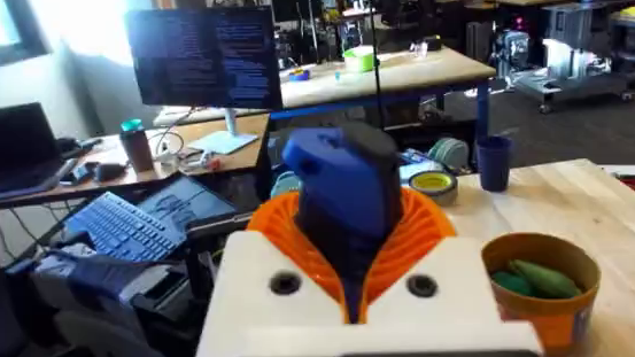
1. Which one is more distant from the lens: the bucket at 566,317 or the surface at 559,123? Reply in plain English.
In this photo, of the bucket at 566,317 and the surface at 559,123, the more distant one is the surface at 559,123.
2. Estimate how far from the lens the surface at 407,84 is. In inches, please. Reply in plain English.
In camera coordinates, the surface at 407,84 has a depth of 90.2 in.
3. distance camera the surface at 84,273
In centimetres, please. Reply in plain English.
The surface at 84,273 has a depth from the camera of 48.8 cm.
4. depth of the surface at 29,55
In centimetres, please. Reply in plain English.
In this image, the depth of the surface at 29,55 is roughly 288.6 cm.
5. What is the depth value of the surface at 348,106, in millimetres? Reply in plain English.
In this image, the depth of the surface at 348,106 is roughly 2231 mm.
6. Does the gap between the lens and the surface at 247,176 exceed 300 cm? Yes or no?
no
